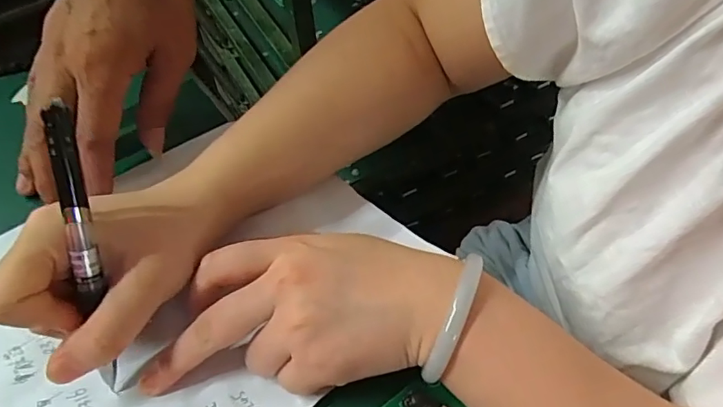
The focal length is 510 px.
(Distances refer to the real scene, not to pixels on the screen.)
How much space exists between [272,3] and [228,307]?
1.609ft

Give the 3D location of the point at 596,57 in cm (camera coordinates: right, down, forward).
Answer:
(11.5, -7.1, 24.9)

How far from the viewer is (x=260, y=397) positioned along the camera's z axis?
0.859 ft

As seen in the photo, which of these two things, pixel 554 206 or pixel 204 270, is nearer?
pixel 204 270

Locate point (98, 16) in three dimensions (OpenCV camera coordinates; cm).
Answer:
(-15.0, -10.7, 29.5)

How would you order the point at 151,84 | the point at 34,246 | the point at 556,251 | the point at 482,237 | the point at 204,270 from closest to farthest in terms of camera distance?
the point at 34,246 → the point at 204,270 → the point at 556,251 → the point at 151,84 → the point at 482,237

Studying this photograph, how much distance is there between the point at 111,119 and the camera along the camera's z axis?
308 millimetres

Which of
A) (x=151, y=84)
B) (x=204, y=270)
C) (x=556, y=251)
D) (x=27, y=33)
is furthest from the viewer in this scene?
(x=27, y=33)

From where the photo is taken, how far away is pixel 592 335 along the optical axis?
28.7 cm

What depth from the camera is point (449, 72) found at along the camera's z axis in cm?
36.1

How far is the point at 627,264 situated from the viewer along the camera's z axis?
0.252 meters

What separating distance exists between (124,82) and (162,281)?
12.7cm

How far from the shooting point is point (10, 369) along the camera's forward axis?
271mm

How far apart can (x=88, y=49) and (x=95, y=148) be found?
5.7 cm

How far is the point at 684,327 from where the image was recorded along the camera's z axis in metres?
0.258

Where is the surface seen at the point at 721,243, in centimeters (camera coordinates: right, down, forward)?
(16.6, 1.8, 23.5)

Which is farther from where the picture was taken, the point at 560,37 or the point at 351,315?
the point at 560,37

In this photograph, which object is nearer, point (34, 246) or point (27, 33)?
point (34, 246)

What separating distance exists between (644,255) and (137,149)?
32.9cm

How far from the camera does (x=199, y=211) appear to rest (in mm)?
275

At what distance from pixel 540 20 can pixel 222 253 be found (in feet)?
0.663

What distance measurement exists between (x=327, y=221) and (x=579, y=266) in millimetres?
155

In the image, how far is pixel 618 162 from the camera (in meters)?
0.256
